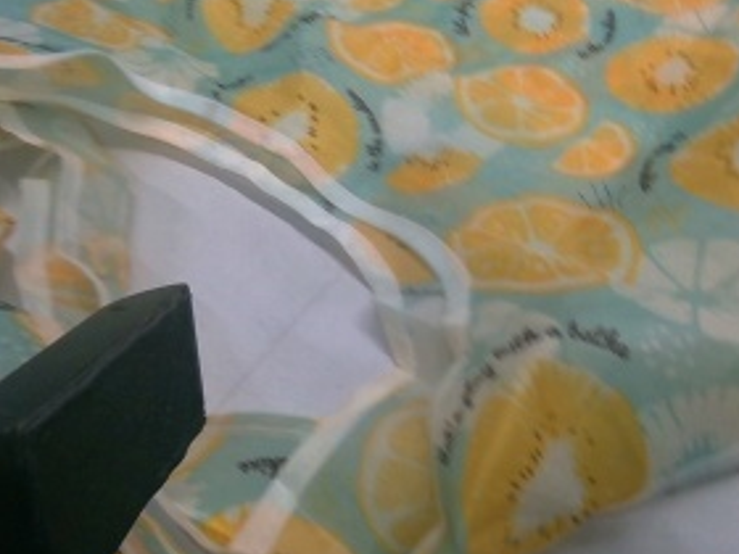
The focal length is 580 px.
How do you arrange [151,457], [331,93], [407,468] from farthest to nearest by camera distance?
[331,93]
[407,468]
[151,457]

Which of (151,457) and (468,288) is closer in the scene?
(151,457)

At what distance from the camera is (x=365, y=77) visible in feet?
0.698

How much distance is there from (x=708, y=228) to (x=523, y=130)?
7.6 cm

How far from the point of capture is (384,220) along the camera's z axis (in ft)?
0.604

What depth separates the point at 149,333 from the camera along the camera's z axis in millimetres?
79

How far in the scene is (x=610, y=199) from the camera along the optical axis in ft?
0.571

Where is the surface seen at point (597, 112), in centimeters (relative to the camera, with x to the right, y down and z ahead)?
(8.4, -6.0, 20.1)

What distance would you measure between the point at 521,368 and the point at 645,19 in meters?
0.189

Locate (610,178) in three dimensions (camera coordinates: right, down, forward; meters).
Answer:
(0.080, -0.033, 0.181)

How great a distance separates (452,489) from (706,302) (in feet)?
0.251

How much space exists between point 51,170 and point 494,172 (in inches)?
5.65

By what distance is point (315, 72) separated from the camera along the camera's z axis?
0.207m

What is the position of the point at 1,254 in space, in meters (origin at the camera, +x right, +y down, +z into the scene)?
(-0.102, -0.006, 0.172)

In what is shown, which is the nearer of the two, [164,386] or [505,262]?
[164,386]

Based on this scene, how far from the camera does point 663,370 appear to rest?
0.115 m

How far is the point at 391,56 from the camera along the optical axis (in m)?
0.221

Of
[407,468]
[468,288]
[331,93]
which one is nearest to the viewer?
[407,468]

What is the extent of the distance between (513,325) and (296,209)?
91 mm

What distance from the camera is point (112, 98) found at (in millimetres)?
209

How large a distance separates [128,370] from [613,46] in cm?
22.1

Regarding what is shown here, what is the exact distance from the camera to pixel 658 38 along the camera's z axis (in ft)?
0.720

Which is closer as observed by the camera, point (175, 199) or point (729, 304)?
point (729, 304)
